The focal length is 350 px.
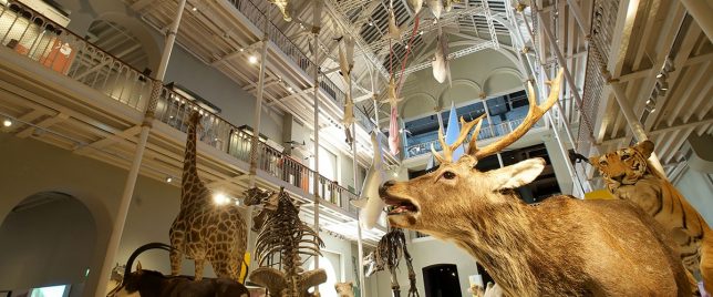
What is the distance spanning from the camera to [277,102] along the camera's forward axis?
11531mm

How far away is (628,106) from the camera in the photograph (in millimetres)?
3924

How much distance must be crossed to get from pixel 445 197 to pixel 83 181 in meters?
7.48

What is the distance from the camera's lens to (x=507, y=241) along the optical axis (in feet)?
2.94

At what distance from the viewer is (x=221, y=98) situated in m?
9.90

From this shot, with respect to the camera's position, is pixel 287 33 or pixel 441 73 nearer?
pixel 441 73

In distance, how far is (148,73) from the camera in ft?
24.5

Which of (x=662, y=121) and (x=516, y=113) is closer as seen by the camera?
(x=662, y=121)

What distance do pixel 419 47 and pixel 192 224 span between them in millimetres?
17498

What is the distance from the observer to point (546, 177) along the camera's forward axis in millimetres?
14875

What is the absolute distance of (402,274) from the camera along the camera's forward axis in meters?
14.6

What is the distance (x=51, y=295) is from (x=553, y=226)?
898 cm

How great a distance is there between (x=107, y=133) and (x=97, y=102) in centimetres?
101

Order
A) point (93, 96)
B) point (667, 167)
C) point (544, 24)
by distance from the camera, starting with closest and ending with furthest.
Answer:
point (93, 96) < point (544, 24) < point (667, 167)

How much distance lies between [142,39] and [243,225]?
7.78 m

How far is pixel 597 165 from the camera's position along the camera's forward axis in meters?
1.79

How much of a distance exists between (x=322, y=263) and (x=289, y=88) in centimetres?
608

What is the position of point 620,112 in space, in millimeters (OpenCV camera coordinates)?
(4103, -559, 5434)

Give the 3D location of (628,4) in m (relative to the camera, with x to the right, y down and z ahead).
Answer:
(2.66, -1.40, 3.42)

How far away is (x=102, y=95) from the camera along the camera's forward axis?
5.09 meters

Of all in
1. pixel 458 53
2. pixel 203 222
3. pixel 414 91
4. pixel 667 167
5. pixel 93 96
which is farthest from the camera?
pixel 414 91

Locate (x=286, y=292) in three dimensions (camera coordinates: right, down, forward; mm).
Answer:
(-494, 1007, 2455)

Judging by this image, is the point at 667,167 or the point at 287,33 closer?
the point at 667,167
